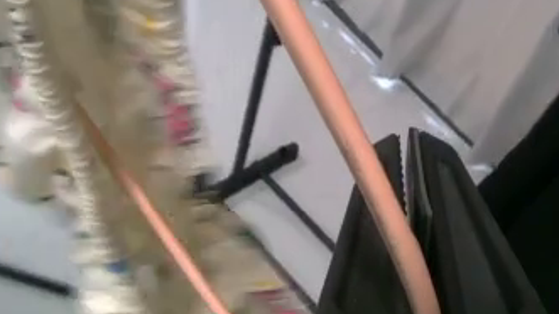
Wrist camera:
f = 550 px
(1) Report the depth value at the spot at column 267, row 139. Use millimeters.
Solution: 1475 mm
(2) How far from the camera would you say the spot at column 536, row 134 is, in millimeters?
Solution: 767 mm
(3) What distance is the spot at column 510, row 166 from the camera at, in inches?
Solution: 32.3 in
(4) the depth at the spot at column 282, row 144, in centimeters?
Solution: 147.5 cm
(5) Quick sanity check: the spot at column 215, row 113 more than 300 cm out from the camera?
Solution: no
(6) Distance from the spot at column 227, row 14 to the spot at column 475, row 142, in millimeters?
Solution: 863 mm
